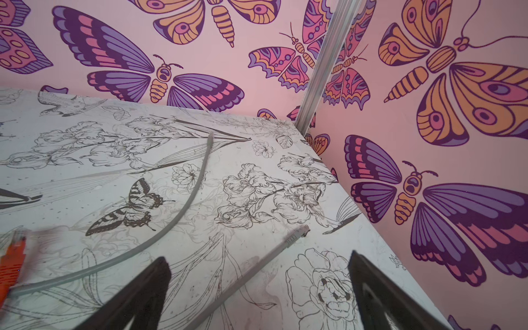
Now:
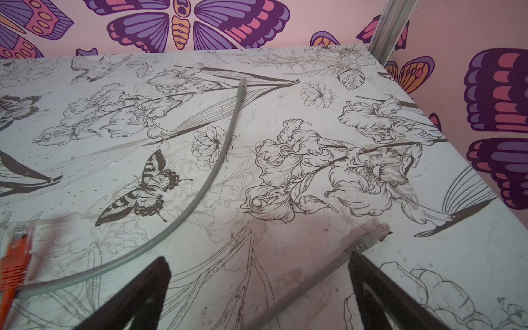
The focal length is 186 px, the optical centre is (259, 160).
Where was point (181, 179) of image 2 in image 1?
[164, 200]
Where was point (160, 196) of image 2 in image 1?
[147, 212]
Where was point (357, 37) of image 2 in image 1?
[287, 116]
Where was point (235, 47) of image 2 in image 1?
[202, 109]
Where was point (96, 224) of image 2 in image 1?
[87, 234]
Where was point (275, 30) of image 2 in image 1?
[233, 103]
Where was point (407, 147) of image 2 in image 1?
[317, 185]
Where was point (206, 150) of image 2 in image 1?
[184, 180]
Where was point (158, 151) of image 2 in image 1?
[142, 179]
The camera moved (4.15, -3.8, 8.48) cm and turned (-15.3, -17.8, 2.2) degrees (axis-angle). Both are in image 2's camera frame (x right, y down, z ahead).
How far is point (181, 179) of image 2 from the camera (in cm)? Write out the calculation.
Same point in image 1: (164, 200)
Lens distortion: small
Without the rotation = (164, 200) rotated by (15.3, 17.8, -2.2) degrees = (231, 150)
Shift in x = 231 - 181 = 50 px
Pixels from centre = 231 - 259 = -28 px
Depth = (focal length * move right - pixels from centre * move ahead) / shift = (186 * 4.15 - (-28) * 8.48) / 50 = (771.9 - (-237.44)) / 50 = 1009.34 / 50 = 20.2 cm
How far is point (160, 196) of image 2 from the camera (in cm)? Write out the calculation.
Same point in image 1: (147, 212)
Lens distortion: small
Without the rotation = (147, 212) rotated by (15.3, 17.8, -2.2) degrees = (219, 160)
Shift in x = 219 - 160 = 59 px
Pixels from centre = 219 - 259 = -40 px
Depth = (focal length * move right - pixels from centre * move ahead) / shift = (186 * 4.15 - (-40) * 8.48) / 59 = (771.9 - (-339.2)) / 59 = 1111.1 / 59 = 18.8 cm
